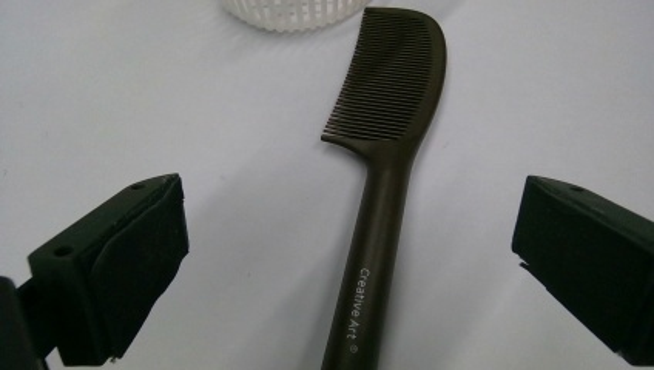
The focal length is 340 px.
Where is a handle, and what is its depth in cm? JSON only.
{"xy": [357, 324], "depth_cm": 11.7}
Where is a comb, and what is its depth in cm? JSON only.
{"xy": [383, 114], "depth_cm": 16.7}
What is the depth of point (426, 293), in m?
0.137
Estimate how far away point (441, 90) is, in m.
0.176
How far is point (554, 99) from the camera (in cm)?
17.6
